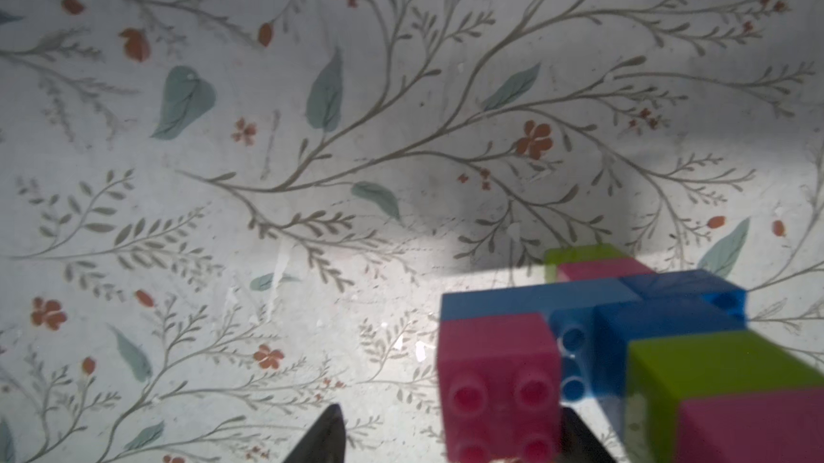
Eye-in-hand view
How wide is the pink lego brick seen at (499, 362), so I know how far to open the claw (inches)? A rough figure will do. Around 1 inch, I'd say.
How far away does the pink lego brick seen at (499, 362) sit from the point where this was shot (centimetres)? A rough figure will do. Roughly 8 centimetres from the viewpoint.
